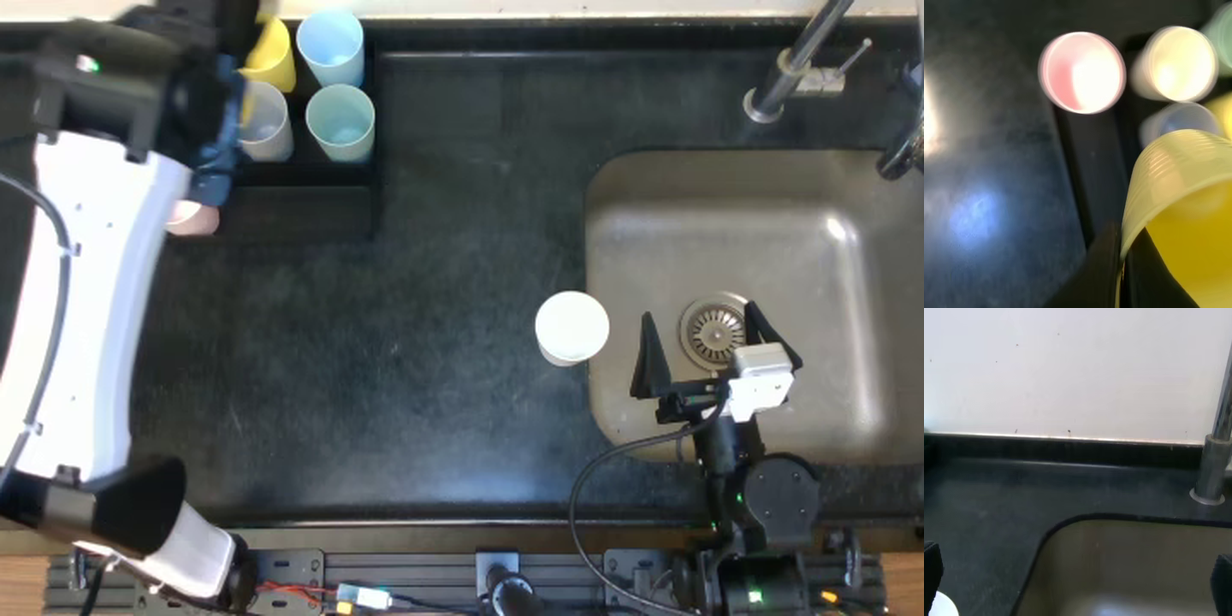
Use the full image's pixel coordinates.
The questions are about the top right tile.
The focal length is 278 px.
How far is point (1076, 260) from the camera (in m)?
0.077
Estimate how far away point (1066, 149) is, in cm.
34.3
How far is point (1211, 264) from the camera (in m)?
0.124
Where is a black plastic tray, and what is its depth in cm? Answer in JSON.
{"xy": [1098, 163], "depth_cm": 35.3}
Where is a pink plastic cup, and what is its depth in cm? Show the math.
Location: (1082, 74)
Opposite edges: (1082, 32), (1082, 113)
Size in pixels = 113 - 32 = 81 px
Physical size ≈ 7.3 cm
Distance from the camera = focal length × physical size / size in pixels = 278 × 7.3 / 81 = 25.1 cm
